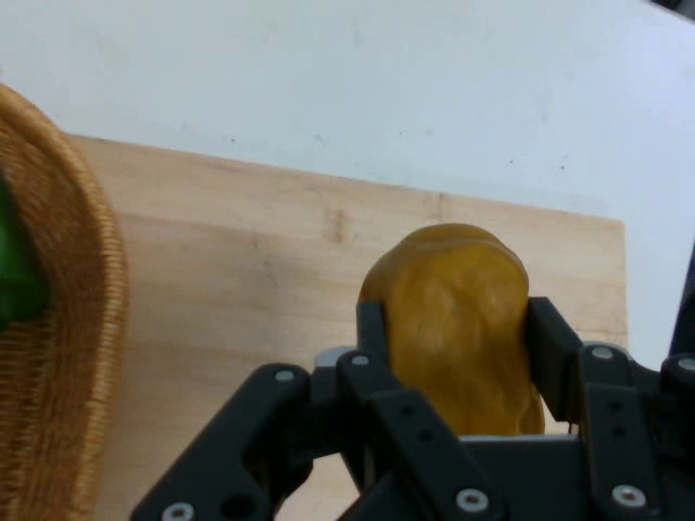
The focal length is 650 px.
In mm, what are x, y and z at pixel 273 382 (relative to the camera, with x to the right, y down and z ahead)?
(-16, 26, 140)

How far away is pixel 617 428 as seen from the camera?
0.11m

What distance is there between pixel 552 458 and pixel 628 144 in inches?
16.42

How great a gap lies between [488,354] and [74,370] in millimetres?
245

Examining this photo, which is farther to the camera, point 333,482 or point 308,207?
point 308,207

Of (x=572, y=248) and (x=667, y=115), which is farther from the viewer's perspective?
(x=667, y=115)

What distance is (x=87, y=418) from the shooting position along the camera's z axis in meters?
0.28

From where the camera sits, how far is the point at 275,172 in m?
0.41

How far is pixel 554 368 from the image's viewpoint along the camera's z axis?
16.6cm

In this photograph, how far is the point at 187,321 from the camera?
37.4 centimetres

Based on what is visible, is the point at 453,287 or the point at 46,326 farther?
the point at 46,326

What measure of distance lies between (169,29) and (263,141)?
4.00 inches

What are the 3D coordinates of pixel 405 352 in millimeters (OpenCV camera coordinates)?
(16, 25, 180)

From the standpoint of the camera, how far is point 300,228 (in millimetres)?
402

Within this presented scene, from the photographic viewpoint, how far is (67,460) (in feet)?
1.08

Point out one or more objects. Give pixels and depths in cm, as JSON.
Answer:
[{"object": "pale wooden cutting board", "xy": [238, 282], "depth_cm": 38.6}]

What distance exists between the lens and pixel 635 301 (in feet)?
1.45

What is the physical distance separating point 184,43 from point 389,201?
0.18 meters
